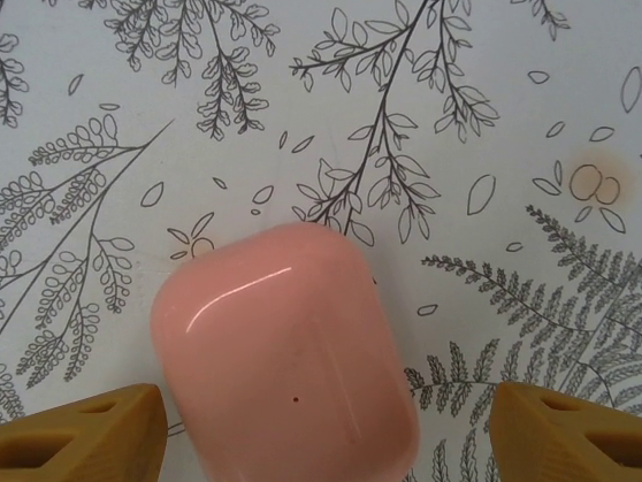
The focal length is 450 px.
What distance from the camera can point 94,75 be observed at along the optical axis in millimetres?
94

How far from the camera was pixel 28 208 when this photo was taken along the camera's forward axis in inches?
3.73

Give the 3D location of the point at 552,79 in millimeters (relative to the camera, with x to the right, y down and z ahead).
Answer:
(55, -38, 105)

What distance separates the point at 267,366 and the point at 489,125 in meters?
0.073

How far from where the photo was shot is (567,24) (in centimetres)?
10.4

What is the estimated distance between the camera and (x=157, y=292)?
100 mm

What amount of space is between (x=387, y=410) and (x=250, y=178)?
5.6 cm

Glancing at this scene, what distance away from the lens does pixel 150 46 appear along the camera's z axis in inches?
3.73

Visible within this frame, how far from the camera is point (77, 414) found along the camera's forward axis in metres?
0.077

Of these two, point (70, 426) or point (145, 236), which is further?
point (145, 236)

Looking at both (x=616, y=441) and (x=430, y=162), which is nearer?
(x=616, y=441)

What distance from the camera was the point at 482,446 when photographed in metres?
0.112

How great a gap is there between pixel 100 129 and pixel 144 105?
1.0cm

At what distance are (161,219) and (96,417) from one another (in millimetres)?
41

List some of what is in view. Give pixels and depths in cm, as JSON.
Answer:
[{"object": "salmon-pink charging case", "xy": [284, 368], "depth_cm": 8.5}]

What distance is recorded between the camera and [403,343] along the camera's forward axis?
0.107 metres

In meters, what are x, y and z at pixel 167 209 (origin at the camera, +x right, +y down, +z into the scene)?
(-0.033, -0.007, 0.098)
